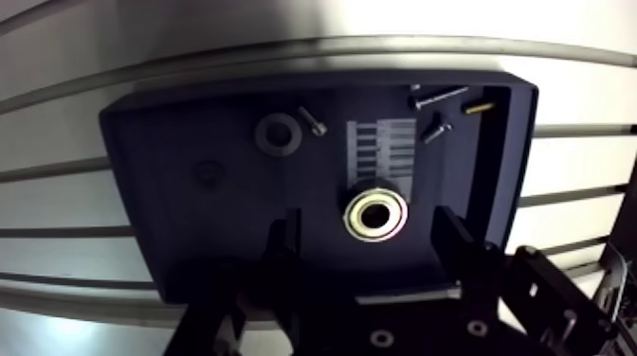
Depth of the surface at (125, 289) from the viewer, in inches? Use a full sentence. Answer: The distance between the lens and the surface at (125, 289) is 9.8in.
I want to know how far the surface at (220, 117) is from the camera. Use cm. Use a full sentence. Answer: The depth of the surface at (220, 117) is 17.8cm.
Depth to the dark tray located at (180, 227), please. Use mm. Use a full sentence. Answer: Measured from the camera, the dark tray located at (180, 227) is 208mm away.
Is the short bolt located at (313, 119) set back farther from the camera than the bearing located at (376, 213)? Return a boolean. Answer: false
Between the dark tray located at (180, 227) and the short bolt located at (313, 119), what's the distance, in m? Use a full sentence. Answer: The distance from the dark tray located at (180, 227) to the short bolt located at (313, 119) is 0.103m.
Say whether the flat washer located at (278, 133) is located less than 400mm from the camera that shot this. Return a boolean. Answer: true
